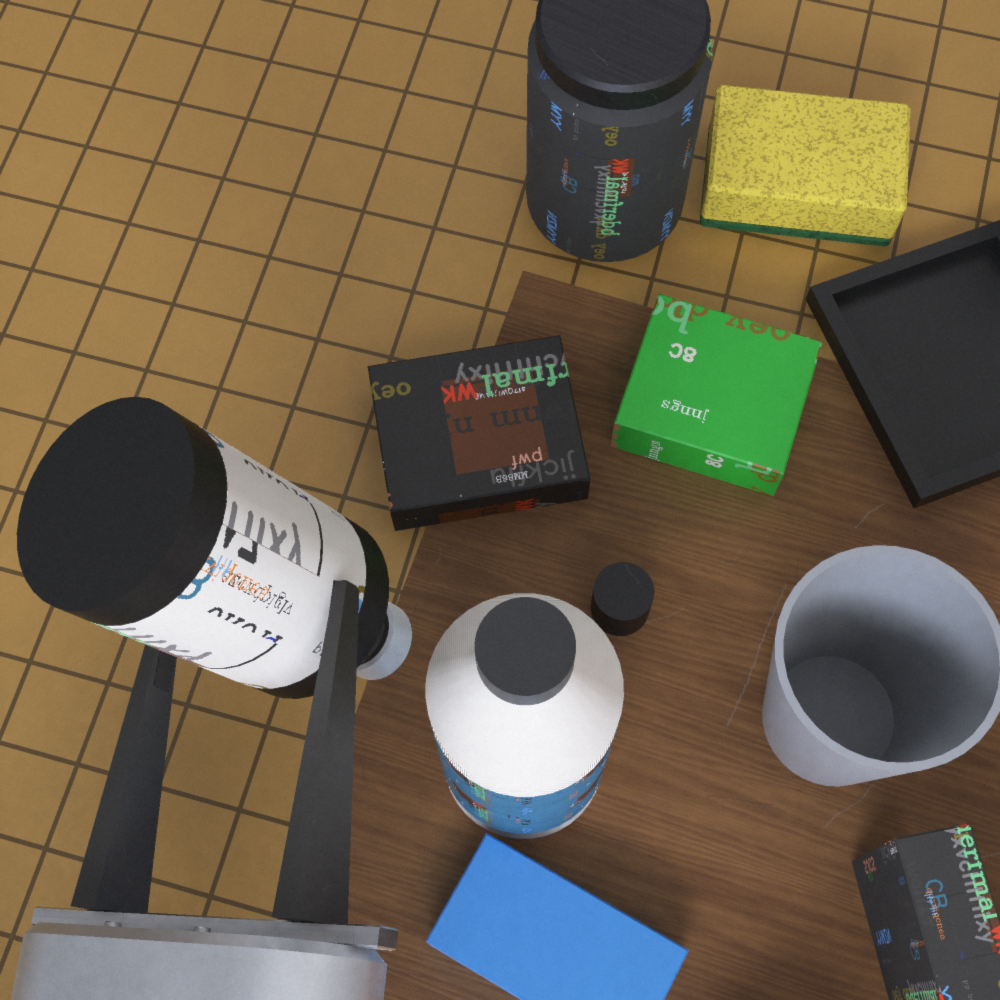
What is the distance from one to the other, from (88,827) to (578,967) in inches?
8.10

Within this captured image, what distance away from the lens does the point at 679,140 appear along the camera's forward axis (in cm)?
59.0

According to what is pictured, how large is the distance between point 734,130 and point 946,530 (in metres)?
0.205

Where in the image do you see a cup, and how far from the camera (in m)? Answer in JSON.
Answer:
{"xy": [880, 668], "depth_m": 0.586}

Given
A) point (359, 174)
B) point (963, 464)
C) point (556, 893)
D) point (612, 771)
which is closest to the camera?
point (556, 893)

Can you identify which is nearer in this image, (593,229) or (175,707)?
(175,707)

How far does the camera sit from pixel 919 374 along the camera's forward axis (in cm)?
64.3

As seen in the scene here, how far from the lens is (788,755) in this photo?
1.833 ft

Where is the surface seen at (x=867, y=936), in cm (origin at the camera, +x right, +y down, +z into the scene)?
(14.4, 17.1, 56.1)

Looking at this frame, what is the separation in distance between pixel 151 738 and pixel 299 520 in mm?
94

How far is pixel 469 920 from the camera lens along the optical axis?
54.0 cm

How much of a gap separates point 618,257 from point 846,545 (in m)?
0.167

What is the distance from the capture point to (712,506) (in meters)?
0.625

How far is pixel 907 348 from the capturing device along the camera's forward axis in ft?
2.125

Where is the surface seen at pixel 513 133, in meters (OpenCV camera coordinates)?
(0.007, -0.178, 0.695)

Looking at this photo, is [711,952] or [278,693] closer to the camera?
[278,693]

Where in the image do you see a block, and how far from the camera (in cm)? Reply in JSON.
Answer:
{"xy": [549, 934], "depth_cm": 53.7}

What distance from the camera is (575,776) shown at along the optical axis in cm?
46.6

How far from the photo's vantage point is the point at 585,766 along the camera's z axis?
0.462m
